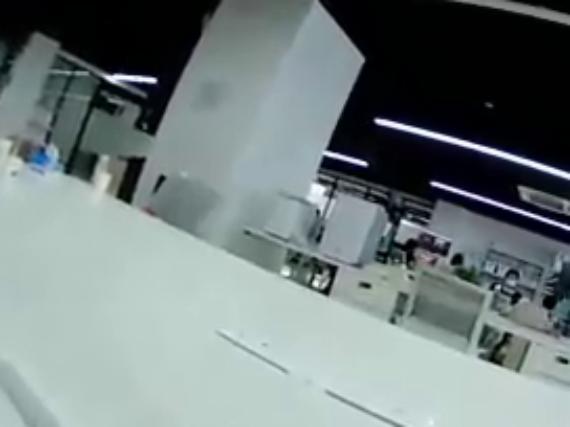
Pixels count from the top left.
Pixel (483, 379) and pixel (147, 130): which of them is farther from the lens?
Farther: pixel (147, 130)
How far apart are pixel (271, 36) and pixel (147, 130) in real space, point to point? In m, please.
About 1.47 metres, straight-line.
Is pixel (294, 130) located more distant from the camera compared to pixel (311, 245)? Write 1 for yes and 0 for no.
1
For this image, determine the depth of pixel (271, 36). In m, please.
Depth: 3.37 metres.
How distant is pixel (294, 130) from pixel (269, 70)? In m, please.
My estimate is 0.56 metres.
